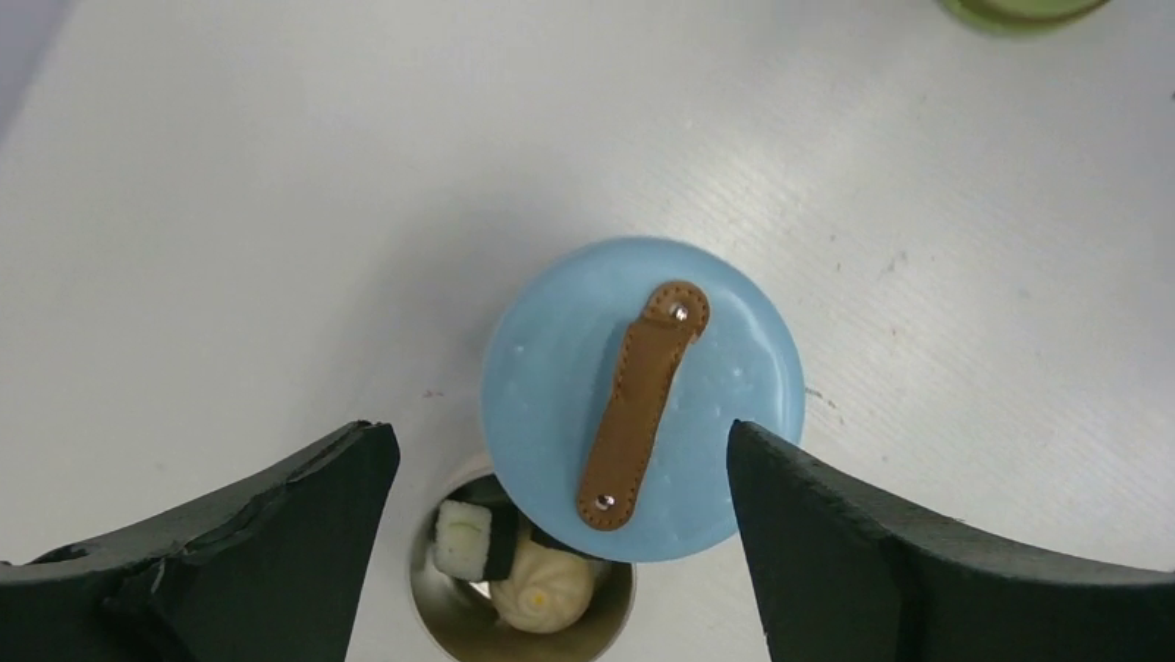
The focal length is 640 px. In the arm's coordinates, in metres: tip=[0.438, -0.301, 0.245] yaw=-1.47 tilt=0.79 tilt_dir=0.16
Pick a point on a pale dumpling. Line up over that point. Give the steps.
Pale dumpling: pixel (553, 590)
Where the gripper would land: (566, 402)
Gap right in the picture ≈ -0.013 m
Gap up in the picture ≈ -0.122 m
Picture right, in the arm's axes = (cos(yaw), sin(yaw)) = (cos(-1.47), sin(-1.47)) = (0.101, -0.995)
Picture up, in the arm's axes = (-sin(yaw), cos(yaw)) = (0.995, 0.101)
Move = gap right * picture right + gap up * picture up = -0.013 * (0.101, -0.995) + (-0.122) * (0.995, 0.101) = (-0.123, 0.001) m
Goal = tip + move = (0.438, -0.301) + (-0.123, 0.001) = (0.315, -0.300) m
Distance to move = sqrt((-0.123)^2 + 0.001^2) = 0.123 m
Lined up to begin with (within 0.02 m)? 0.123 >= 0.02, so no
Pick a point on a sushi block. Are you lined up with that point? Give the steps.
Sushi block: pixel (467, 539)
Where the gripper would land: (566, 402)
Gap right in the picture ≈ -0.061 m
Gap up in the picture ≈ -0.095 m
Picture right, in the arm's axes = (cos(yaw), sin(yaw)) = (cos(-1.47), sin(-1.47)) = (0.101, -0.995)
Picture up, in the arm's axes = (-sin(yaw), cos(yaw)) = (0.995, 0.101)
Move = gap right * picture right + gap up * picture up = -0.061 * (0.101, -0.995) + (-0.095) * (0.995, 0.101) = (-0.101, 0.051) m
Goal = tip + move = (0.438, -0.301) + (-0.101, 0.051) = (0.337, -0.250) m
Distance to move = sqrt((-0.101)^2 + 0.051^2) = 0.113 m
Lined up (within 0.02 m)? 0.113 >= 0.02, so no
